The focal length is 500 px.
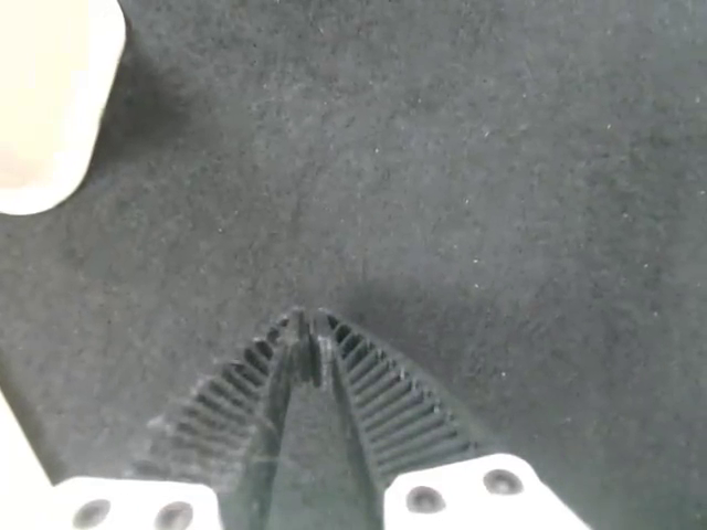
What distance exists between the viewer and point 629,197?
151 millimetres

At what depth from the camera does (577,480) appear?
0.145 meters

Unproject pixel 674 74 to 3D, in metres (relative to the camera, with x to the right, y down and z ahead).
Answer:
(0.100, -0.056, 0.154)

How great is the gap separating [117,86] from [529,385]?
149 millimetres

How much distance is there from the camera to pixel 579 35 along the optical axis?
6.05 inches

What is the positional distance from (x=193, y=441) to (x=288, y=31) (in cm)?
11.9

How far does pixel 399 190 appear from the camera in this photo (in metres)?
0.148

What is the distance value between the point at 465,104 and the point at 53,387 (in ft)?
0.473

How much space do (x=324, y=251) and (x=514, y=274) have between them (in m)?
0.056

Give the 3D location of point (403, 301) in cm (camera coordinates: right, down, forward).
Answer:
(1.6, 1.3, 14.6)

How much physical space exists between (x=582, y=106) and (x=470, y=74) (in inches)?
1.39

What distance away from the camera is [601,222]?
0.491 ft

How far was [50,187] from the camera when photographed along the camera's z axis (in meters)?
0.143

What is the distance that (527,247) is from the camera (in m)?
0.149

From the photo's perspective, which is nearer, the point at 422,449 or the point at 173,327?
the point at 422,449

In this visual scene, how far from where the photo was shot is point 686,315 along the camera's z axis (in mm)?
149

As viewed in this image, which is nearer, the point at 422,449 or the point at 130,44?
the point at 422,449

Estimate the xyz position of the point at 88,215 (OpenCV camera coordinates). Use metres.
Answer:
(-0.074, -0.012, 0.145)

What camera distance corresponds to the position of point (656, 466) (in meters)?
0.146
